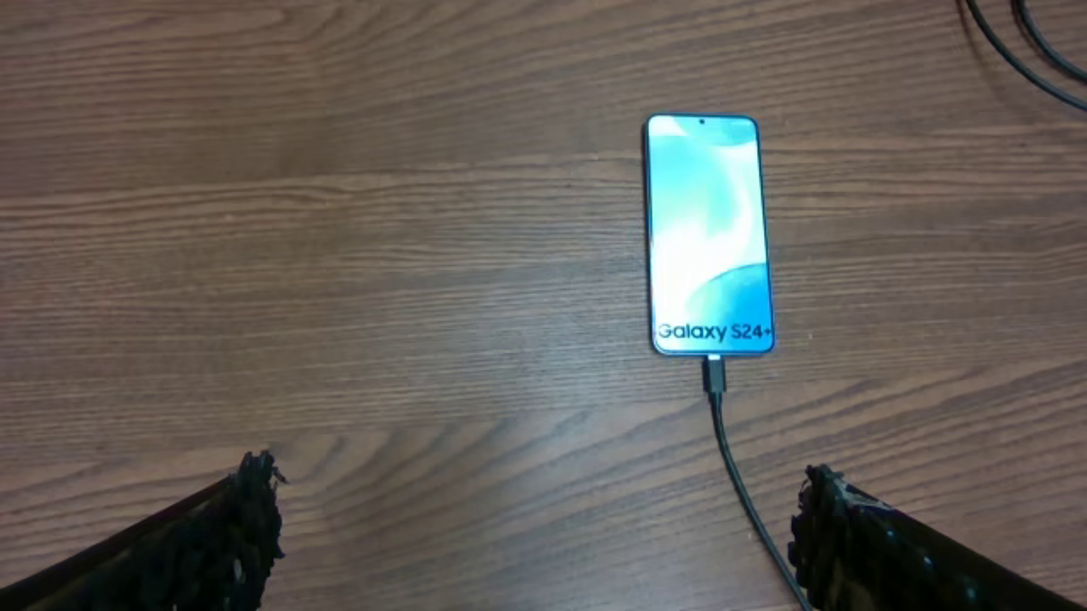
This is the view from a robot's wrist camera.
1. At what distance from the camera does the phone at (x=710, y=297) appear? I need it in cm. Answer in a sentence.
The depth of the phone at (x=710, y=297) is 33.9 cm.
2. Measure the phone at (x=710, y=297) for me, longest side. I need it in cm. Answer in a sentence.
A ruler laid along the phone at (x=710, y=297) would read about 15.6 cm.
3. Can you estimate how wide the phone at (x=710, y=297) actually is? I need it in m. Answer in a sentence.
The real width of the phone at (x=710, y=297) is roughly 0.076 m.
